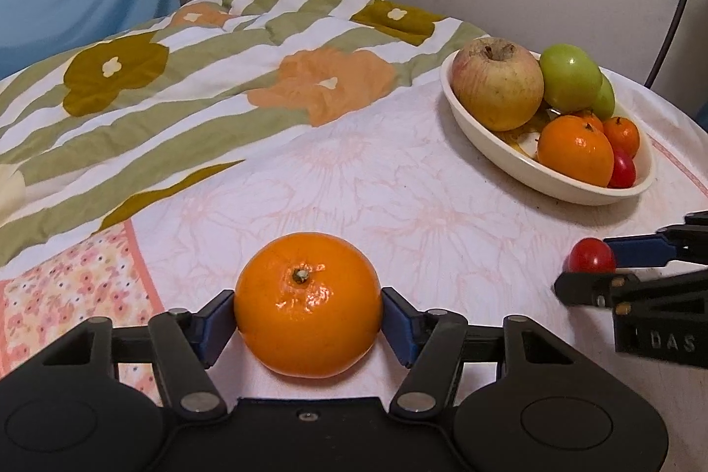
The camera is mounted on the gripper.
<question>Does the right half of the photo contain more or less of the small red fruit @ [591, 255] than the left half?</question>
<answer>more</answer>
<question>From the camera's view, which side of the orange @ [308, 308] should you push, left or right, to slide it away from the small red fruit @ [591, 255]?</question>
<answer>right</answer>
